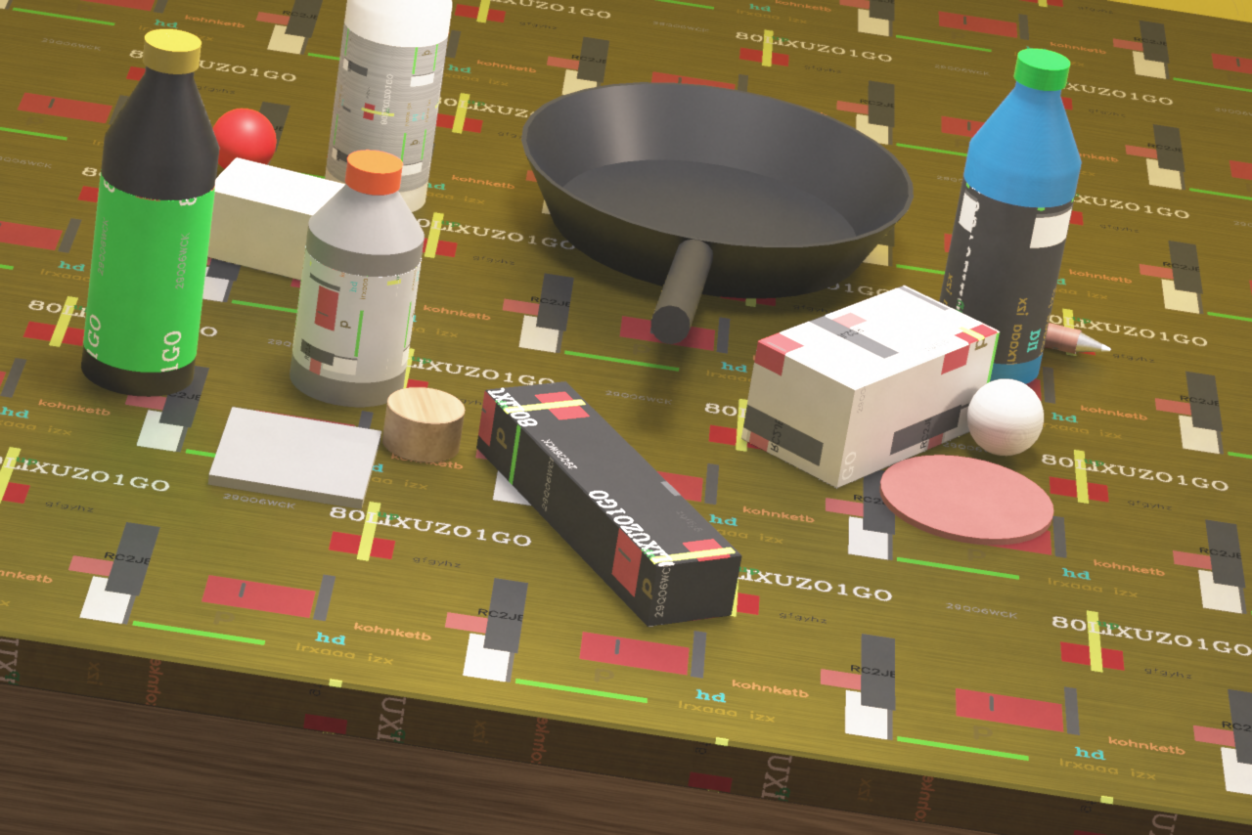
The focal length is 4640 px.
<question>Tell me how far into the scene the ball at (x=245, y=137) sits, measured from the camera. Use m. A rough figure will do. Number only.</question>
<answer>2.8</answer>
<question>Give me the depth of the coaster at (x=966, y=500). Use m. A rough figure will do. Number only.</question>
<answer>2.5</answer>
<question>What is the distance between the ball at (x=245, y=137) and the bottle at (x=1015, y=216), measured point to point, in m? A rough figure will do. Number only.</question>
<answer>0.5</answer>
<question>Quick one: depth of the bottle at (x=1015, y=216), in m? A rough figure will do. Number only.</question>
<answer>2.6</answer>
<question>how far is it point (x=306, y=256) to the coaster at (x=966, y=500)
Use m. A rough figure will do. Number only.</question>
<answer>0.4</answer>
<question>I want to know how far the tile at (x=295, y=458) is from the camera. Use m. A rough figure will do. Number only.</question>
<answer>2.5</answer>
